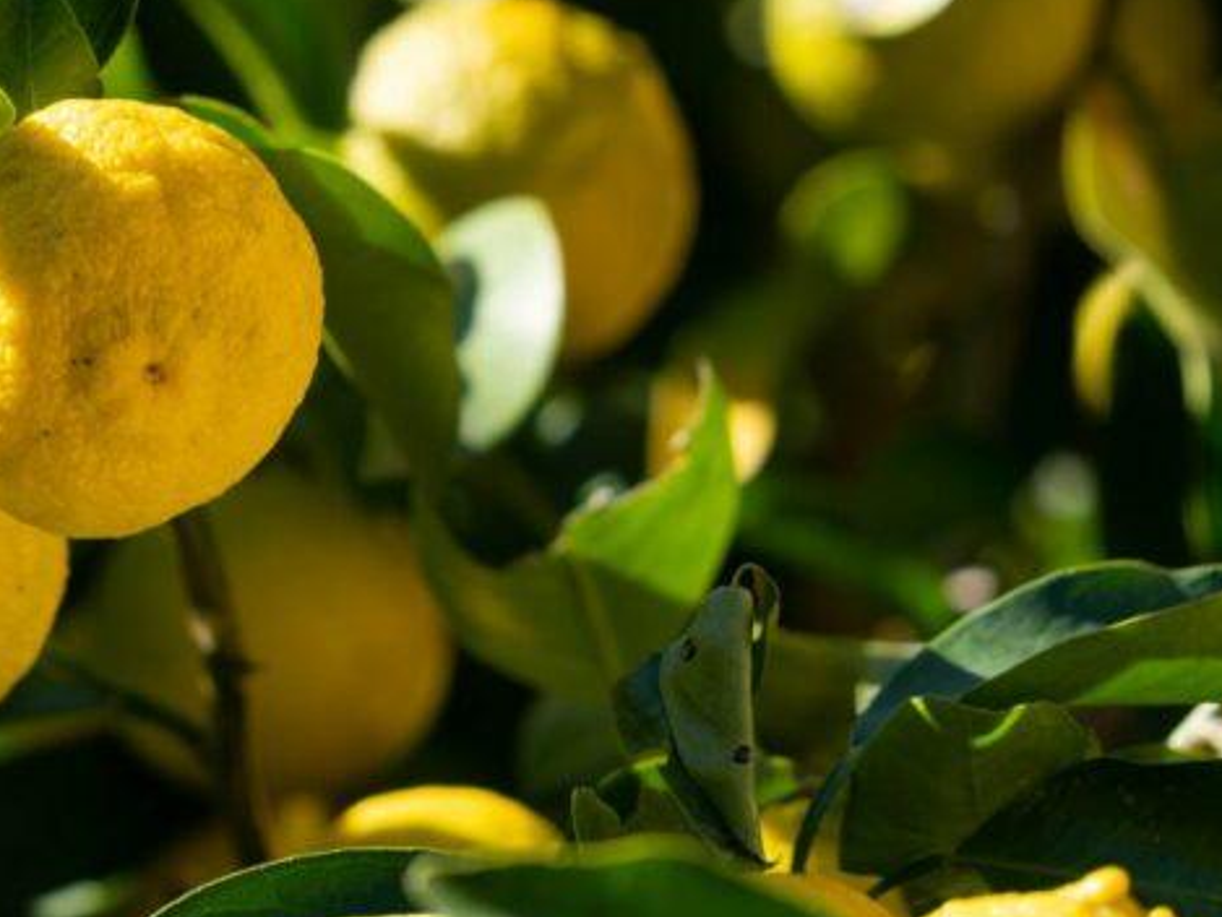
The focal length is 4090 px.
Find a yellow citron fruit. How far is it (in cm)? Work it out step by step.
Location: (105, 319)
Endpoints: (1, 506), (214, 131)
Span in pixels = √((214 - 1)² + (506 - 131)²) = 431 px
Real span ≈ 7.0 cm
Distance from the camera = focal length · real span / span in pixels = 4090 · 7.0 / 431 = 66.4 cm
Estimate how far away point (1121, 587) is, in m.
0.70
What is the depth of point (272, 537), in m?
0.88
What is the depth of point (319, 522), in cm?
88.3
